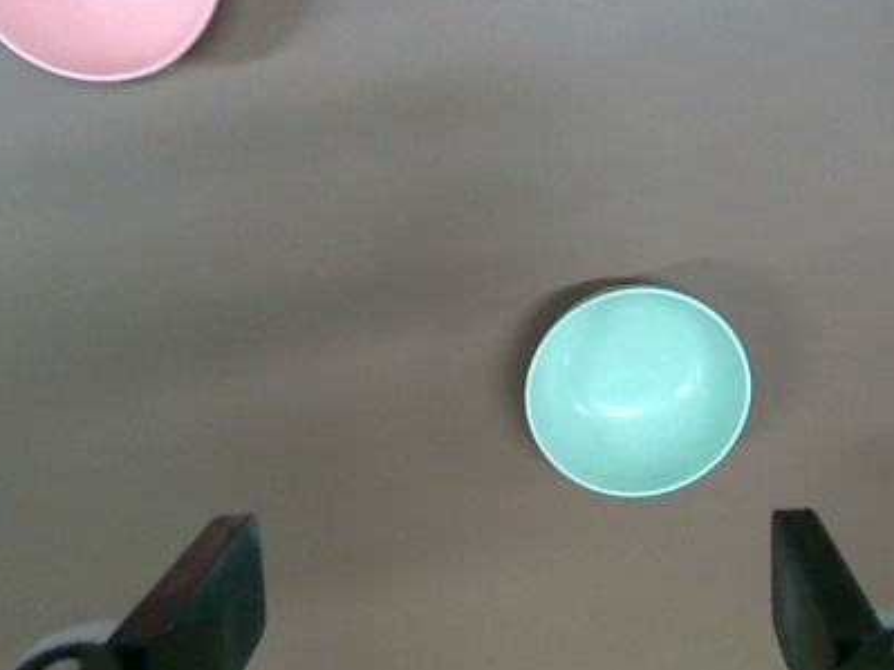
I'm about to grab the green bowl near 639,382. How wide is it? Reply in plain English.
The breadth of the green bowl near 639,382 is about 13.3 cm.

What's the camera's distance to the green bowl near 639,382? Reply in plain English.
The depth of the green bowl near 639,382 is 56.3 cm.

